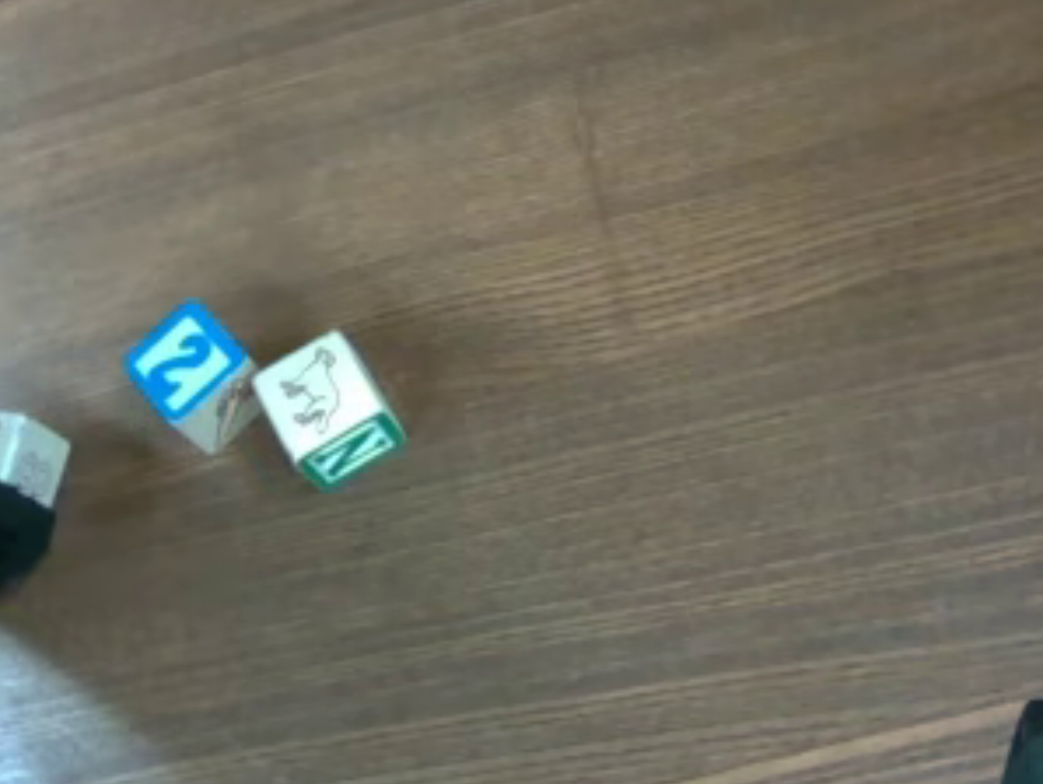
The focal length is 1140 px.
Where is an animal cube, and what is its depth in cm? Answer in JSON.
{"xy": [320, 397], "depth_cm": 32.0}
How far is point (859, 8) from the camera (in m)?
0.372
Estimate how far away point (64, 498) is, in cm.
35.7
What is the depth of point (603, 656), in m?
0.307
